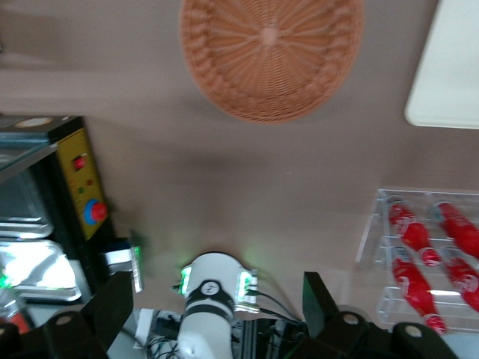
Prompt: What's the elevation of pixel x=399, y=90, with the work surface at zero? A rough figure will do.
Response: About 0 inches

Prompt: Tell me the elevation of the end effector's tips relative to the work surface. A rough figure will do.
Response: About 18 inches

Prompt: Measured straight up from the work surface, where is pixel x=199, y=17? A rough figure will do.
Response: About 1 inch

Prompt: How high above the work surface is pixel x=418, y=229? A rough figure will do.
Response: About 5 inches

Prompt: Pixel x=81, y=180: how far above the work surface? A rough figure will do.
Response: About 3 inches

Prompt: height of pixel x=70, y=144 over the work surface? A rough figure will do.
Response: About 3 inches

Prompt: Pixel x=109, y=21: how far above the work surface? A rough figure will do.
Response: About 0 inches

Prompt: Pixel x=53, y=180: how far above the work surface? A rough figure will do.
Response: About 5 inches

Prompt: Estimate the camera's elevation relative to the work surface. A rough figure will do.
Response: About 23 inches

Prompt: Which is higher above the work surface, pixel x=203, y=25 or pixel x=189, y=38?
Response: Pixel x=189, y=38

